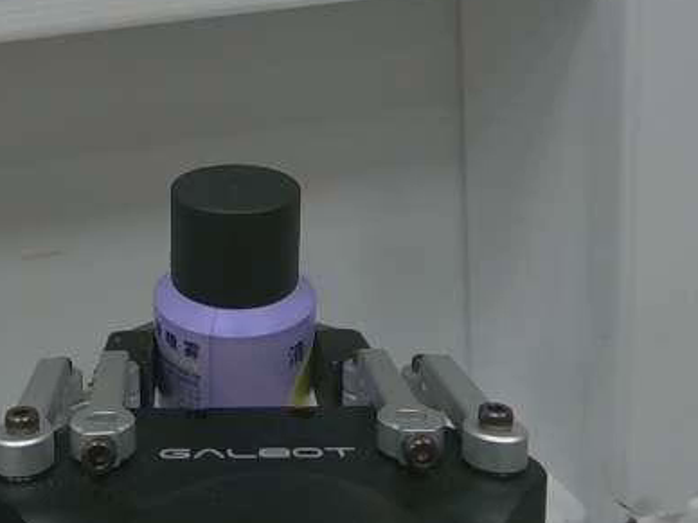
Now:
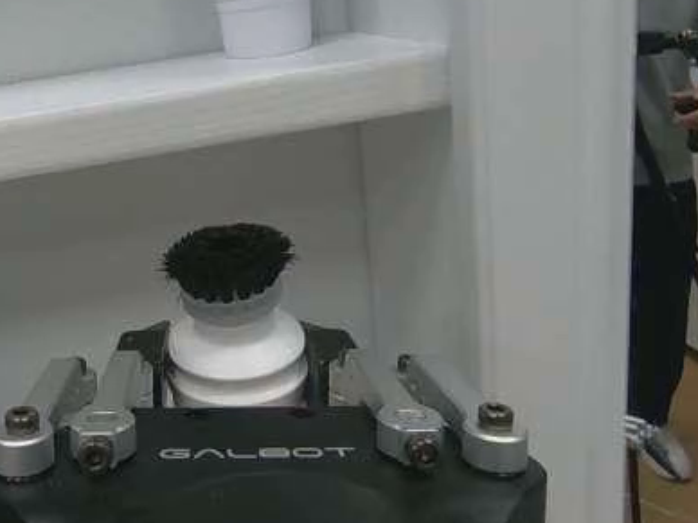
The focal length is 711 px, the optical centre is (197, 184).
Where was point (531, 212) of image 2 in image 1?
[672, 73]
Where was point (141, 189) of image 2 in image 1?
[262, 90]
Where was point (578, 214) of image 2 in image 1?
out of view
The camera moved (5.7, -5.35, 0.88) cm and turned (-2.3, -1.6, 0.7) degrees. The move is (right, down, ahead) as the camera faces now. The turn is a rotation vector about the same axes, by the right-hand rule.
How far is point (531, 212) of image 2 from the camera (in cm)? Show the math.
Match in image 1: (672, 73)
Lens distortion: small
With the camera's turn undone = (672, 73) rotated by (2.3, 1.6, -0.7) degrees = (703, 35)
Parallax in y = 35 - 212 = -177 px
Pixels from centre = 35 - 184 = -149 px
Depth = (focal length × move down - pixels from centre × move ahead) / parallax = (711 × (-5.35) - (-149) × 0.88) / (-177) = (-3803.85 - (-131.12)) / (-177) = -3672.73 / (-177) = 20.7 cm
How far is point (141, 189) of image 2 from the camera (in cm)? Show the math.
Match in image 1: (262, 90)
Lens distortion: small
With the camera's turn undone = (262, 90) rotated by (2.3, 1.6, -0.7) degrees = (281, 60)
Parallax in x = 281 - 141 = 140 px
Pixels from centre = 281 - 197 = 84 px
Depth = (focal length × move right - pixels from centre × move ahead) / parallax = (711 × 5.7 - 84 × 0.88) / 140 = (4052.7 - 73.92) / 140 = 3978.78 / 140 = 28.4 cm
